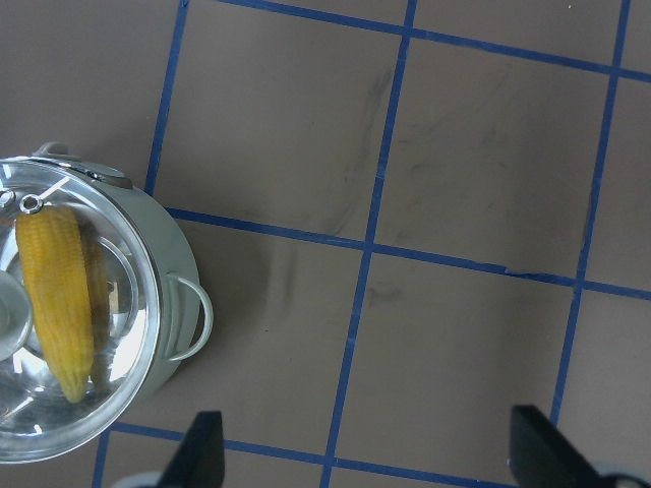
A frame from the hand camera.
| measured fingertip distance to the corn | 35.7 cm |
